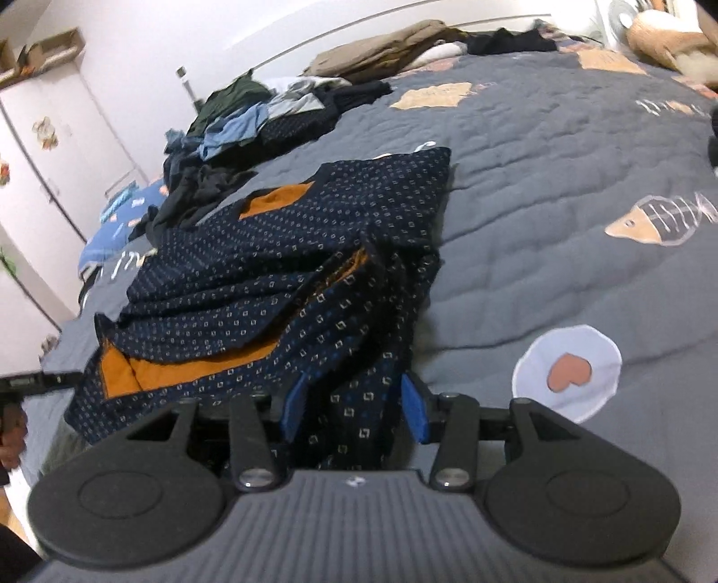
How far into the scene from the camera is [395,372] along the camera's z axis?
0.176m

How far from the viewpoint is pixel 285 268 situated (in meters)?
0.304

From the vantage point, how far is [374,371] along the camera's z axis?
174 mm

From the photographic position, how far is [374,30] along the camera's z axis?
1.204m

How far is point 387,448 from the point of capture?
16.0 cm

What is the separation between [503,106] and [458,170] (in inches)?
9.57

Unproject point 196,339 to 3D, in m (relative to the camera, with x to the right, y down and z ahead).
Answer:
(-0.157, 0.038, 0.306)

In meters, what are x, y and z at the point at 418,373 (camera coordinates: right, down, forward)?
(0.040, 0.045, 0.202)

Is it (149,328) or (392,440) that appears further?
(149,328)

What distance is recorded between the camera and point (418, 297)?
0.238 m

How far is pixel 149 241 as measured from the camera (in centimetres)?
69.5

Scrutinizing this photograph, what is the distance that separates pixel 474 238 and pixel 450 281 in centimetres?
5.3

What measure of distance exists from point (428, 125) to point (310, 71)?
37.35 inches

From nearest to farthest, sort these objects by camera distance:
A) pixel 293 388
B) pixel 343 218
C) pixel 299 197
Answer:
pixel 293 388
pixel 343 218
pixel 299 197

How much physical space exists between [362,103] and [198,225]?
0.609 meters

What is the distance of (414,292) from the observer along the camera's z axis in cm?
23.8

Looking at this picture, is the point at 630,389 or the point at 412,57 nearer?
the point at 630,389
